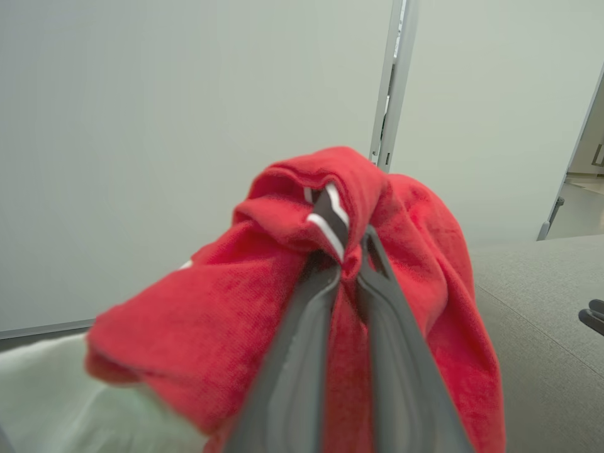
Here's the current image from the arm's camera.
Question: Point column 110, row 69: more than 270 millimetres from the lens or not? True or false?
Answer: true

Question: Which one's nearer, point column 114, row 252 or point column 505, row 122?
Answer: point column 114, row 252

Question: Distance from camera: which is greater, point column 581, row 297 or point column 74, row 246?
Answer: point column 74, row 246

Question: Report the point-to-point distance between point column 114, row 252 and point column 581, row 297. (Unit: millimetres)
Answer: 929 millimetres

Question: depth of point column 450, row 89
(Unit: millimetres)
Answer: 851 millimetres

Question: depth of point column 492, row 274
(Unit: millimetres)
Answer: 566 millimetres

